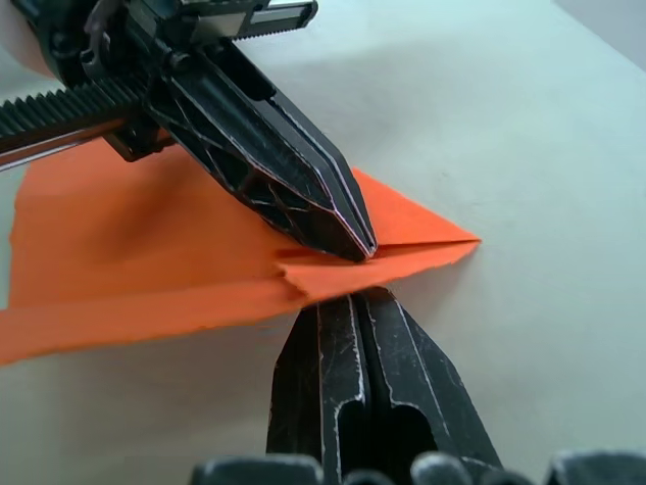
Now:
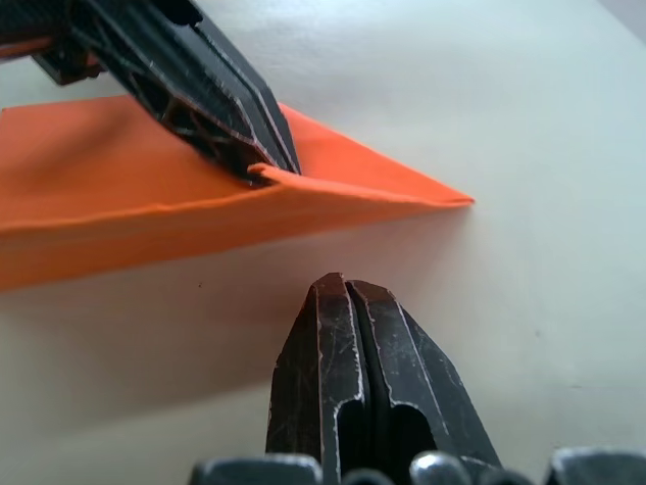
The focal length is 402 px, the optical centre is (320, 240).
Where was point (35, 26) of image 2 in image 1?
moved
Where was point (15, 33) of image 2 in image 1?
moved
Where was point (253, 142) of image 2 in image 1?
moved
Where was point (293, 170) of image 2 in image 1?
moved
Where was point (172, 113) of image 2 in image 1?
moved
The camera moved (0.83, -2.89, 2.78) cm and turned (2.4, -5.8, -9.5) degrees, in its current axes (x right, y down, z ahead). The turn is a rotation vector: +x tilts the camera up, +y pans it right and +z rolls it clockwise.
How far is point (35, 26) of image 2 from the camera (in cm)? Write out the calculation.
Match in image 1: it moved, so can't triangulate
Depth by eye ≈ 9.5 cm
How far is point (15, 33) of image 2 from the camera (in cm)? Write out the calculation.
Match in image 1: it moved, so can't triangulate
Depth by eye ≈ 9.3 cm
